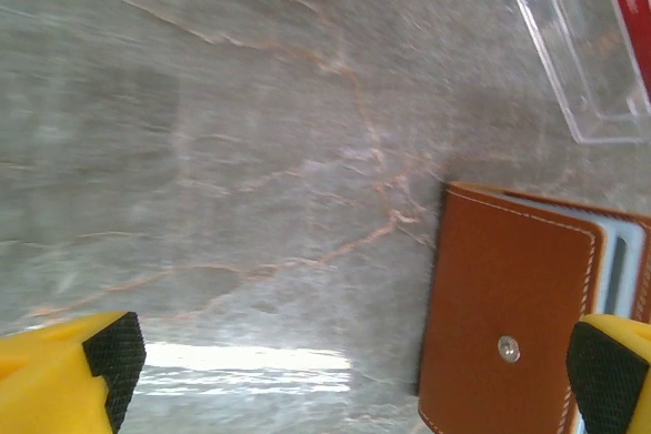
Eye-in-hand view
If the metal snap stud is the target, is a rightward correction in the camera view the wrong move?
Answer:
no
Nudging the metal snap stud sideways with fingers on its left side in the camera's view: toward the gripper or away from the gripper?
Answer:
away from the gripper
